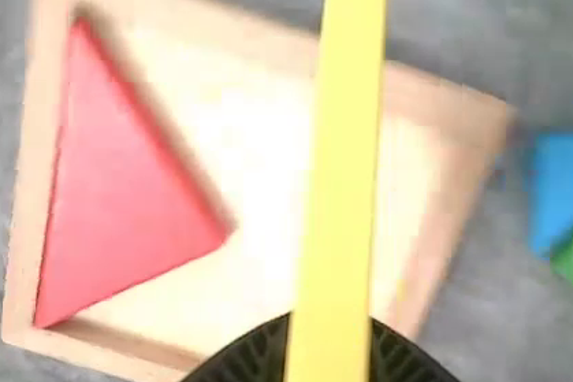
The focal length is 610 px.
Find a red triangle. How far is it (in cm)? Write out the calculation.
Location: (131, 218)
Edge pixels: (55, 172), (200, 190)
Size in pixels = sqrt((200 - 55)^2 + (190 - 172)^2) = 146 px
Actual size: about 3.9 cm
Depth = focal length * actual size / size in pixels = 610 * 3.9 / 146 = 16.3 cm
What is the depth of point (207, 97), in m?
0.169
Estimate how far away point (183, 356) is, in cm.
20.3
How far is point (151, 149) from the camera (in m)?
0.169
